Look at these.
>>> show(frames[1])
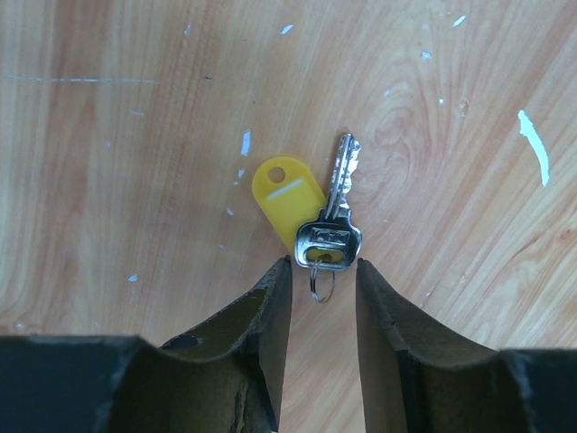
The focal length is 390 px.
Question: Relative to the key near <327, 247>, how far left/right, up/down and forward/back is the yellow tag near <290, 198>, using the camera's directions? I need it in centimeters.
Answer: 1.3cm to the left; 1.8cm up; 0.5cm back.

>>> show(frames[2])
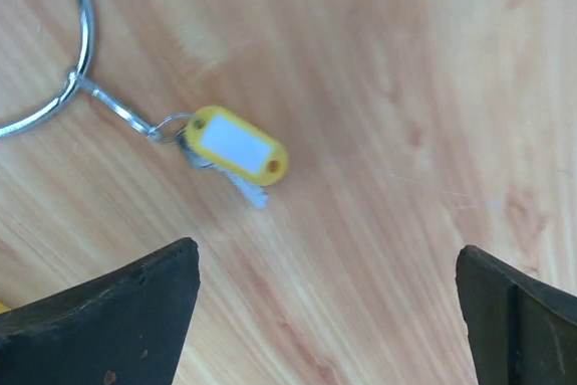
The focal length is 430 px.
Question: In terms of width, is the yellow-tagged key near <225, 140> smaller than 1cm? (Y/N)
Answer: N.

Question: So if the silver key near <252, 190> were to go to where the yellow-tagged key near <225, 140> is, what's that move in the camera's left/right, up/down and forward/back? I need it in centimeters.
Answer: 0.7cm to the left; 2.0cm up; 2.3cm back.

